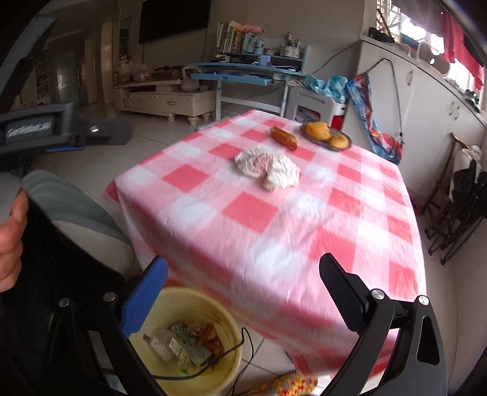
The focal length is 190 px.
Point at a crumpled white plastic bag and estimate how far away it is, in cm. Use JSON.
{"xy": [268, 166], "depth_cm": 26.6}
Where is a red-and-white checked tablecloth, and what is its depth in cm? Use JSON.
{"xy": [274, 244], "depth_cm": 19.8}
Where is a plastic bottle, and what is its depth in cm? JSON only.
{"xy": [158, 346], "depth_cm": 29.8}
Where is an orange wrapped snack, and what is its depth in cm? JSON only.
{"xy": [285, 138], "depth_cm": 37.6}
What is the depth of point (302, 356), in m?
0.263
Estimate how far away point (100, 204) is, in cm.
78.4
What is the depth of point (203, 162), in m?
0.304
